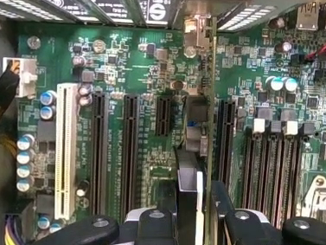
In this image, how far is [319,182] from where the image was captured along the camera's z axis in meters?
0.23

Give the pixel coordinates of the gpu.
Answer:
[190,184]

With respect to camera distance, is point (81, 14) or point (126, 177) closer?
point (81, 14)

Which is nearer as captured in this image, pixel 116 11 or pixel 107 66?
pixel 116 11

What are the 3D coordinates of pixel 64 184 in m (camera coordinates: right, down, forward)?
(-0.062, 0.039, 0.218)

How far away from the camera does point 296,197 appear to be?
0.23 meters

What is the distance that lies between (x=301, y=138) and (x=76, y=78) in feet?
0.49

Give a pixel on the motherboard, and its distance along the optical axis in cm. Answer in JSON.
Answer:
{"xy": [305, 107], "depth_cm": 22.3}

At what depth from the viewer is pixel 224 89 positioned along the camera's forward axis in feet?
0.73

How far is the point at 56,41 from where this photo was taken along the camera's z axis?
0.710 feet

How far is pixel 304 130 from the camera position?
0.21 metres

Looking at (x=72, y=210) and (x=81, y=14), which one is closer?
(x=81, y=14)

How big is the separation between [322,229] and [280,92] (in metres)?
0.13

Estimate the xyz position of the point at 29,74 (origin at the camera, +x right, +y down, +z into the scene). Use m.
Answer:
(-0.081, -0.030, 0.205)

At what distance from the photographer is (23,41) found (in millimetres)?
216

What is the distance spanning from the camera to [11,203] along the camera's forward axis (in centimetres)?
23.9

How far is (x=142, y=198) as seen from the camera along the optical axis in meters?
0.23

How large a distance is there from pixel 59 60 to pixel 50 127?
0.143 ft

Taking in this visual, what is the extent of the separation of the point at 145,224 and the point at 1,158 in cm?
15.0
